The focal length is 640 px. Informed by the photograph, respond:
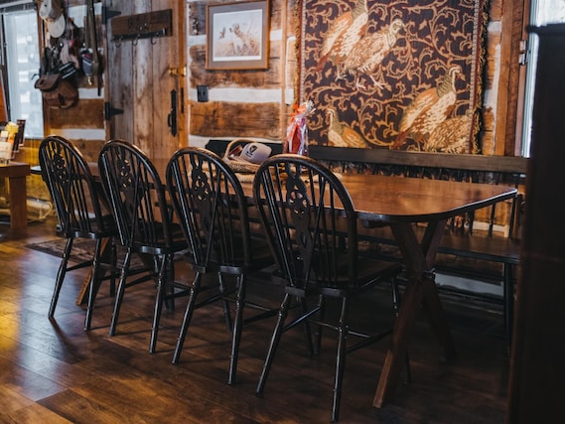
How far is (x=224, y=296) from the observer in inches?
110

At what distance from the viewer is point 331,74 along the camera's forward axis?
405 cm

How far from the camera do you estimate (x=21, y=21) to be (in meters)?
6.57

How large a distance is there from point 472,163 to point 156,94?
280 centimetres

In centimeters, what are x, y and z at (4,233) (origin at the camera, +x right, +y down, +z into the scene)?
(-227, 18, 529)

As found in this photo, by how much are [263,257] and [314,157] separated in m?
1.57

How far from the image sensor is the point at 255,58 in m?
4.49

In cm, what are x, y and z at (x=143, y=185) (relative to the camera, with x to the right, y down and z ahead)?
(-60, -12, 281)

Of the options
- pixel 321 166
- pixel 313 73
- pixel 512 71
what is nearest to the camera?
pixel 321 166

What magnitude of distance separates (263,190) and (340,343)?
660mm

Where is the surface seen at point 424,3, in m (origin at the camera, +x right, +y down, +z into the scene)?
(0.80, -1.17, 3.59)

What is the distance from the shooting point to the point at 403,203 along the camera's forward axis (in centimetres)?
239

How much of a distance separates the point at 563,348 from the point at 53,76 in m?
5.54

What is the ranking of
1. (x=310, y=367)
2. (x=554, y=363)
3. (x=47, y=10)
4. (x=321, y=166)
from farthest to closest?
(x=47, y=10) → (x=310, y=367) → (x=321, y=166) → (x=554, y=363)

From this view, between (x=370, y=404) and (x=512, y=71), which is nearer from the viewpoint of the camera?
(x=370, y=404)

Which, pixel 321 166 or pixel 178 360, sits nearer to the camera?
pixel 321 166

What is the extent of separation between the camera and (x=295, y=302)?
11.9ft

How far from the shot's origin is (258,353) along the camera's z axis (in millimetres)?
2821

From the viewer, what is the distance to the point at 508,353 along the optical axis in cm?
280

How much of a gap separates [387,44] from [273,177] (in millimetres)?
1292

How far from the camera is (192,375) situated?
2.58 m

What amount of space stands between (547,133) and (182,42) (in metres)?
4.24
